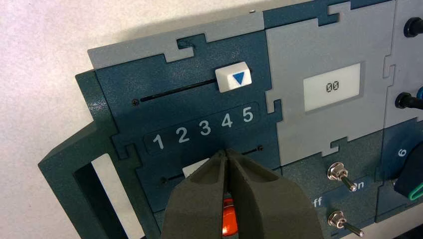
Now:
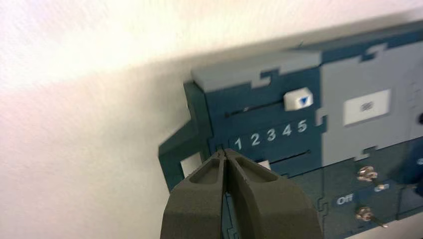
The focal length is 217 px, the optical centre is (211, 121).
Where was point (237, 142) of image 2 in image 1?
[156, 140]
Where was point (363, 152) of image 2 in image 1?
[331, 145]
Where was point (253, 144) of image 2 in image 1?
[180, 141]
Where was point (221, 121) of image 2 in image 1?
[128, 111]
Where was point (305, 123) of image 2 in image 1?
[250, 110]
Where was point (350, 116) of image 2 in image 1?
[311, 99]
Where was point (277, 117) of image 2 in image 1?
[211, 104]
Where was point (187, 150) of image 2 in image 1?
[84, 153]
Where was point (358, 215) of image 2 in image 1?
[330, 222]
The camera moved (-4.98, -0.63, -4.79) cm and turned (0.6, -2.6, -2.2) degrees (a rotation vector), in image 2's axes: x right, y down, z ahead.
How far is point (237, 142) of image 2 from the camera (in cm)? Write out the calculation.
In image 1: (156, 140)
Lens distortion: small
With the camera's turn undone = (156, 140) rotated by (-0.6, 2.6, 2.2) degrees = (166, 140)
Shift in x = 166 - 237 = -71 px
Pixels from centre = 166 - 211 = -45 px
Depth = (focal length * move right - pixels from centre * move ahead) / shift = (217 * (-4.98) - (-45) * (-4.79)) / (-71) = (-1080.66 - 215.55) / (-71) = -1296.21 / (-71) = 18.3 cm
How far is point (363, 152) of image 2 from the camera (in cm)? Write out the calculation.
In image 1: (331, 145)
Lens distortion: small
With the camera's turn undone = (331, 145) rotated by (-0.6, 2.6, 2.2) degrees = (343, 153)
Shift in x = 343 - 363 = -20 px
Pixels from centre = 343 - 211 = 132 px
Depth = (focal length * move right - pixels from centre * move ahead) / shift = (217 * (-4.98) - 132 * (-4.79)) / (-20) = (-1080.66 - (-632.28)) / (-20) = -448.38 / (-20) = 22.4 cm
